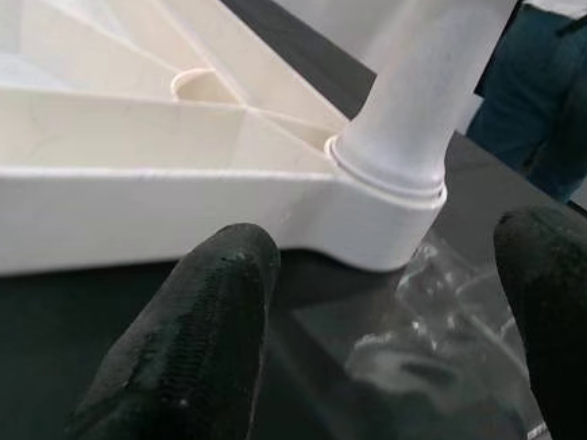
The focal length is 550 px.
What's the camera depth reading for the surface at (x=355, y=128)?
about 22.1cm
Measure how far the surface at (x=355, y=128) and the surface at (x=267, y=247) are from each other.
about 13.0cm
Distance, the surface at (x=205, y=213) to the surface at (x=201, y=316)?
about 12.1cm
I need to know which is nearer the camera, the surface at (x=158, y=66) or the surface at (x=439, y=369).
the surface at (x=439, y=369)
